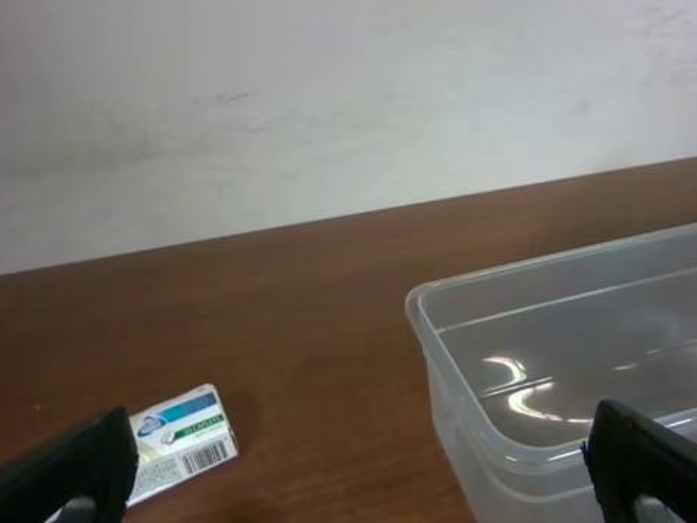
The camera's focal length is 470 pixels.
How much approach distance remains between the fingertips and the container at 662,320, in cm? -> 21.2 centimeters
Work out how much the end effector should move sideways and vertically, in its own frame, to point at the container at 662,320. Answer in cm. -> 21.2 centimeters right and 11.1 centimeters down
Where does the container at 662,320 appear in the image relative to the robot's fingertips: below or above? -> above
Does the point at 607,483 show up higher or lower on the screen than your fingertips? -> lower
